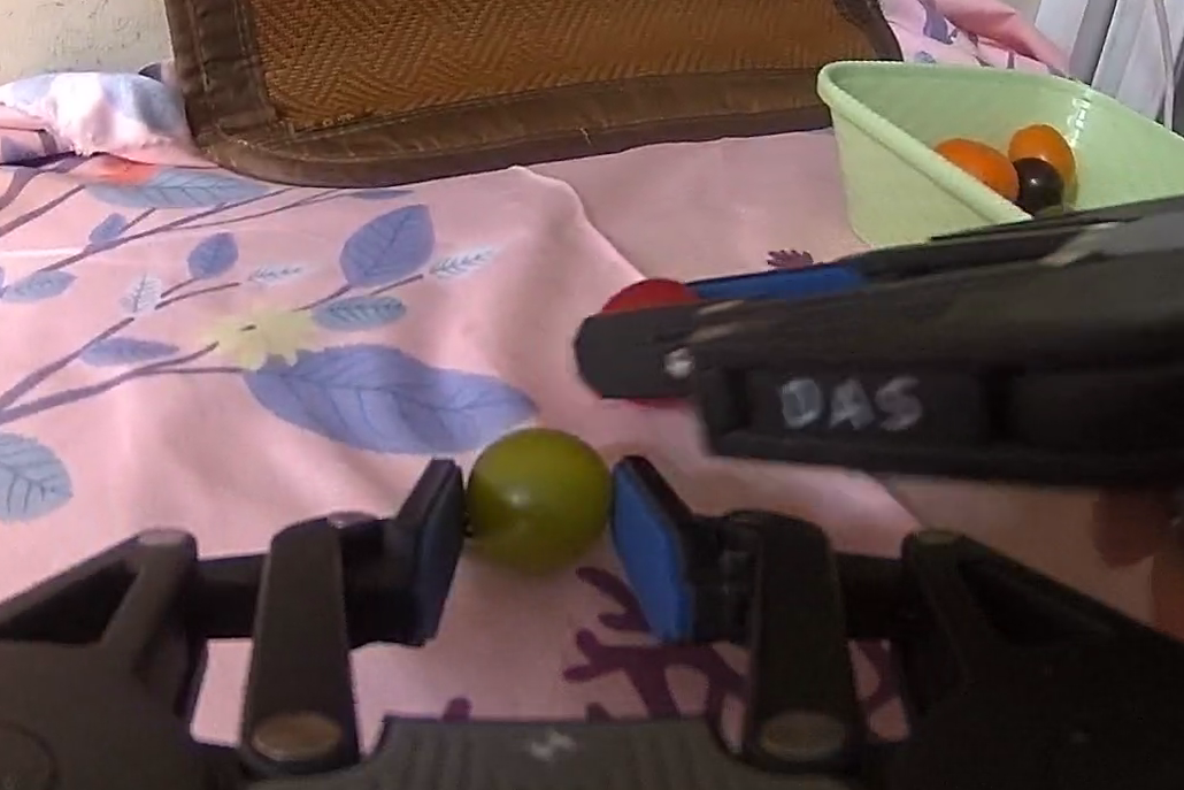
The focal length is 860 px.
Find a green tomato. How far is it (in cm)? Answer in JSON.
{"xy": [538, 493], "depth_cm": 14.4}
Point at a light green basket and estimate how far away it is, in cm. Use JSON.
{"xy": [1138, 156], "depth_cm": 30.6}
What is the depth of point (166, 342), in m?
0.208
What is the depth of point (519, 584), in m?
0.158
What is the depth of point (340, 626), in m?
0.078
